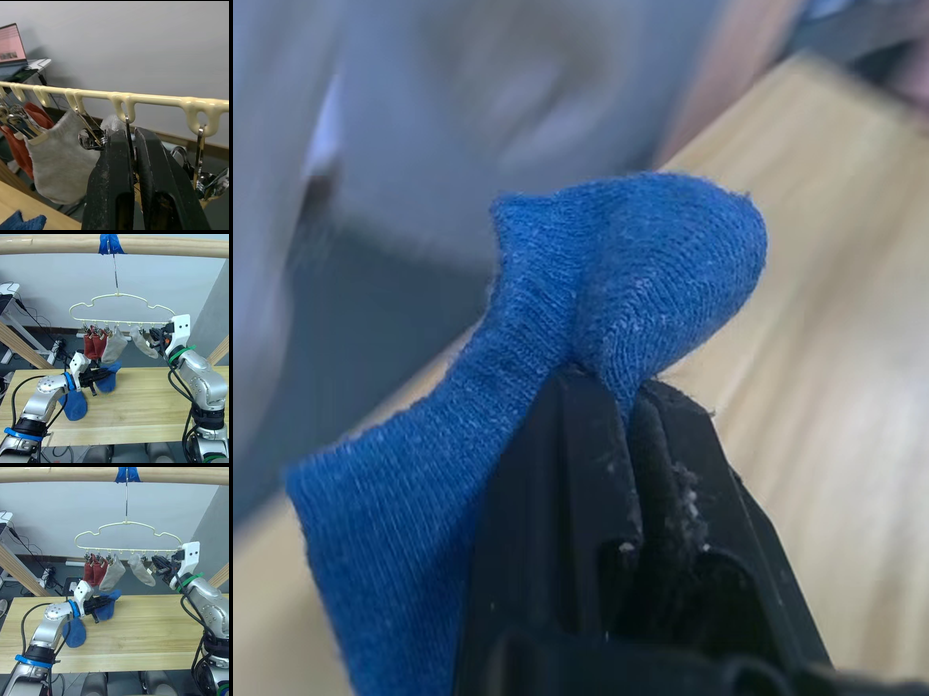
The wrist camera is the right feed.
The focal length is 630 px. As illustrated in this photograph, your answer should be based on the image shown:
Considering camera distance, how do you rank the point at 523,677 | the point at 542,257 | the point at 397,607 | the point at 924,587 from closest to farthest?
1. the point at 523,677
2. the point at 397,607
3. the point at 542,257
4. the point at 924,587

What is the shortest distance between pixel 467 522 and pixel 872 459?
22.7 centimetres

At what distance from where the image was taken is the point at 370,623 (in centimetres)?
7.8

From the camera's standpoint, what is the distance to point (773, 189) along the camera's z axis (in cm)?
38.1

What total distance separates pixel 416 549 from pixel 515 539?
0.024 metres

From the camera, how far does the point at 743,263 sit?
0.111 m

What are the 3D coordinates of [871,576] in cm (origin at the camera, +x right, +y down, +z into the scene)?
(10.6, 8.4, 23.2)

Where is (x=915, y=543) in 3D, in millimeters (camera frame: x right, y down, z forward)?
(128, 75, 244)

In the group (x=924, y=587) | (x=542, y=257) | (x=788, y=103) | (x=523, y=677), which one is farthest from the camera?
(x=788, y=103)

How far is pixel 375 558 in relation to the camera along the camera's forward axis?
8.1cm

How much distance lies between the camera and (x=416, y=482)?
0.286 feet

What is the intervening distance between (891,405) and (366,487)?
0.262 meters

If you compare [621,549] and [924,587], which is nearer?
[621,549]

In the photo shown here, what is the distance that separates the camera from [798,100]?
1.538 ft

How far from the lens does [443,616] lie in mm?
80

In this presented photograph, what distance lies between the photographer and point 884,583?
0.231 m

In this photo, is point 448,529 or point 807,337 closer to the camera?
point 448,529

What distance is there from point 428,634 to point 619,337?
0.049 metres

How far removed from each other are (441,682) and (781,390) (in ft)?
0.759

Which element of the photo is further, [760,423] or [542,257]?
[760,423]

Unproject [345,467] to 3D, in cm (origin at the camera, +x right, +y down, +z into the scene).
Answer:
(-3.3, 1.7, 8.7)

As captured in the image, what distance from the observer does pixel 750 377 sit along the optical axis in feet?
0.928
